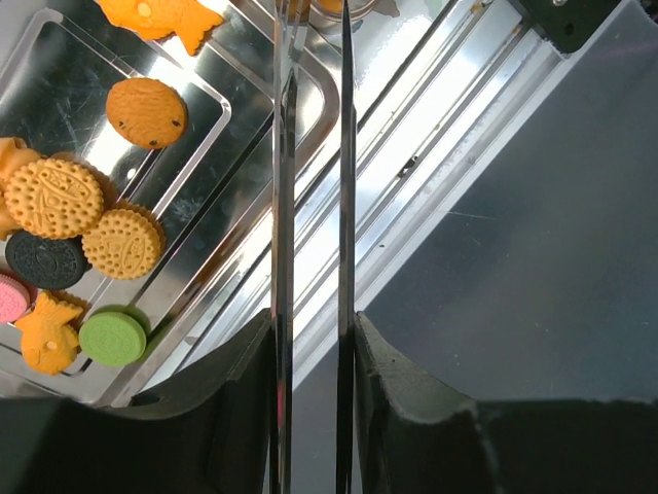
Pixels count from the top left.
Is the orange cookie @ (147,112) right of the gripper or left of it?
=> Left
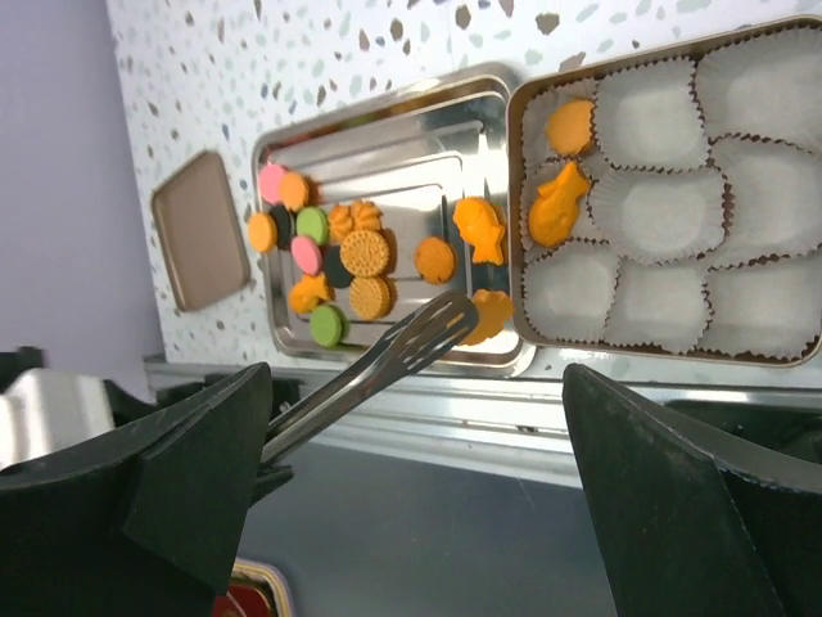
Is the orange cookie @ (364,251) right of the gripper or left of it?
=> Left
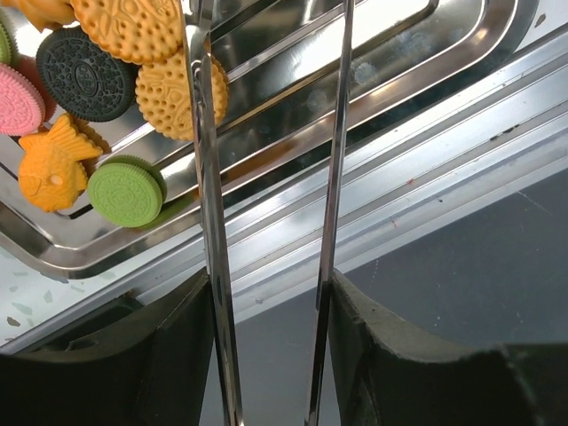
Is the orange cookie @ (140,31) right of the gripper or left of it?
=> Left
